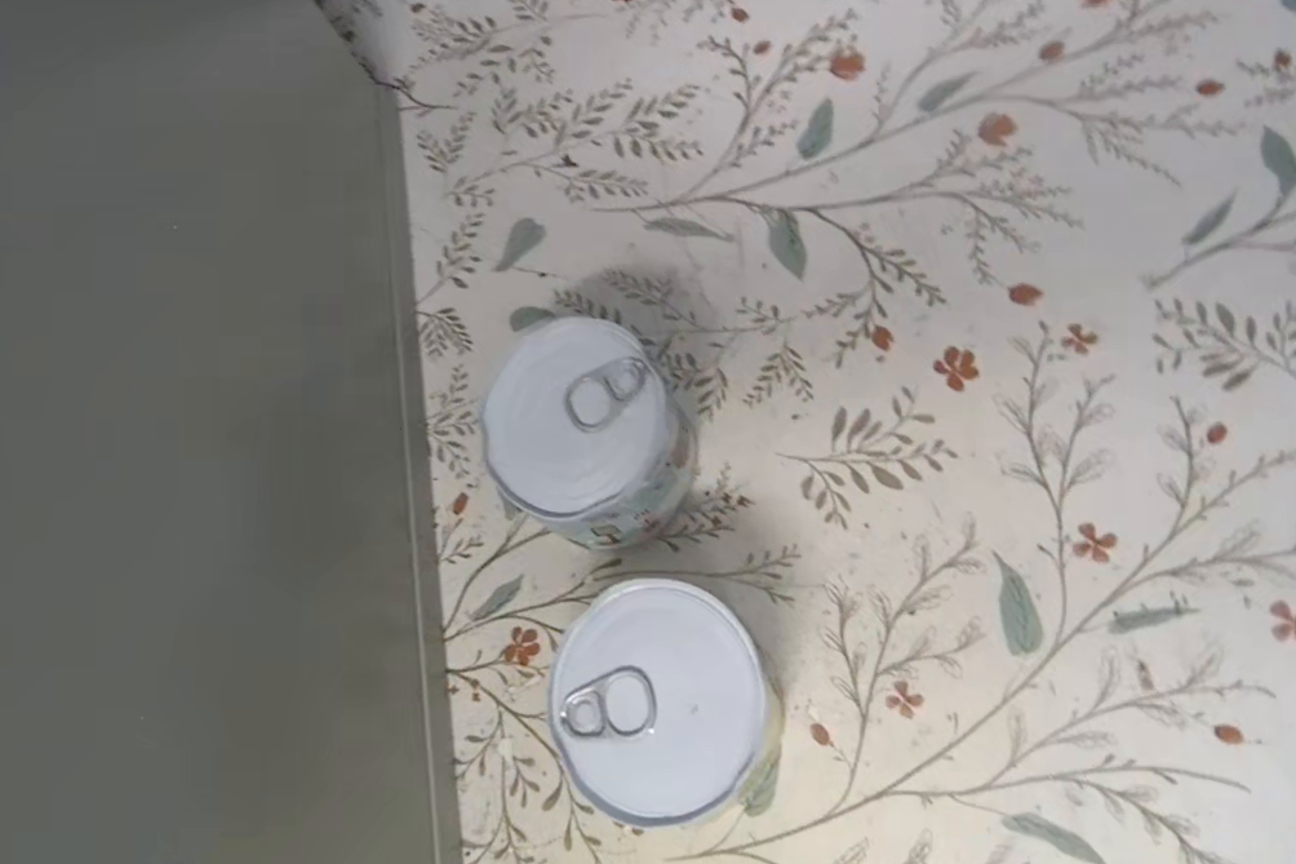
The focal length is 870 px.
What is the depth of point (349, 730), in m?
0.30
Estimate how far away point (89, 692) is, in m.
0.20
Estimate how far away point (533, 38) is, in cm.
47.1
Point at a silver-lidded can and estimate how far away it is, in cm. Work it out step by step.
Pixel: (585, 420)
Edges: (539, 519), (643, 351)
Apparent span = √((643 − 539)² + (519 − 351)²) = 198 px
Actual span ≈ 7.1 cm
Distance from the camera = focal length × actual span / apparent span = 870 × 7.1 / 198 = 31.2 cm
